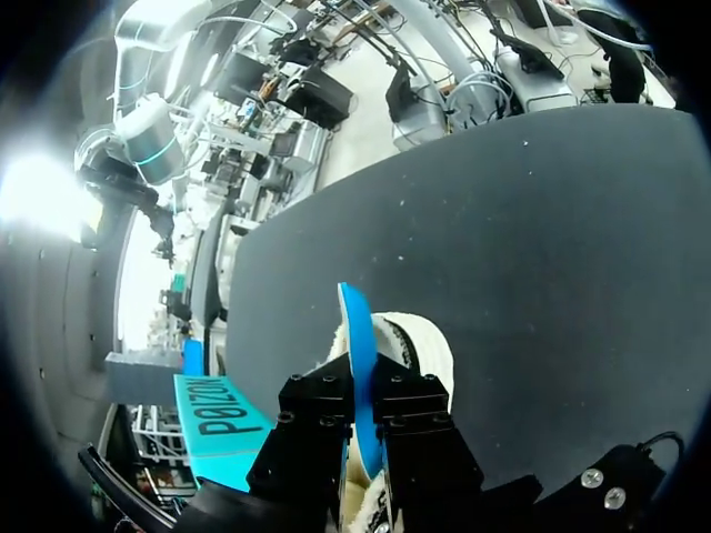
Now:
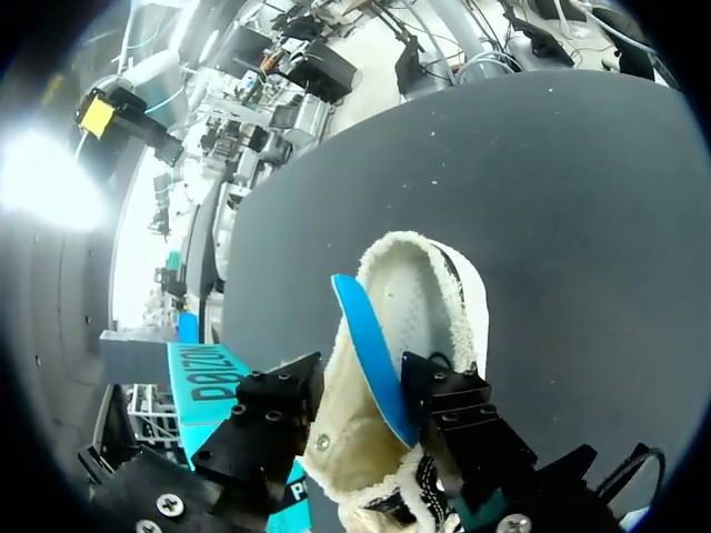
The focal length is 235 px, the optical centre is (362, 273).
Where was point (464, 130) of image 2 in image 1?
[434, 197]
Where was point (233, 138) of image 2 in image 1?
[236, 162]
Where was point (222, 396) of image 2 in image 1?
[226, 431]
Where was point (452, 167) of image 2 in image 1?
[420, 240]
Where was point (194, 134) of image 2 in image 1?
[197, 160]
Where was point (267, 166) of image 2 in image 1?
[268, 192]
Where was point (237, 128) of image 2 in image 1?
[238, 153]
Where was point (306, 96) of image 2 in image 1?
[304, 122]
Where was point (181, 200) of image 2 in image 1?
[185, 224]
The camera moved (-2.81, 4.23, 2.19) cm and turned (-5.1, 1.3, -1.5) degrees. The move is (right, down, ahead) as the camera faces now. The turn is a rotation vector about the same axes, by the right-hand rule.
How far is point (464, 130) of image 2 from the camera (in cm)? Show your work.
Same point in image 1: (434, 197)
Lens distortion: too large to triangulate
Estimated depth ≈ 15.9 cm
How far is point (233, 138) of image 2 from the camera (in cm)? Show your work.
Same point in image 1: (236, 162)
Lens distortion: too large to triangulate
Estimated depth ≈ 280.6 cm
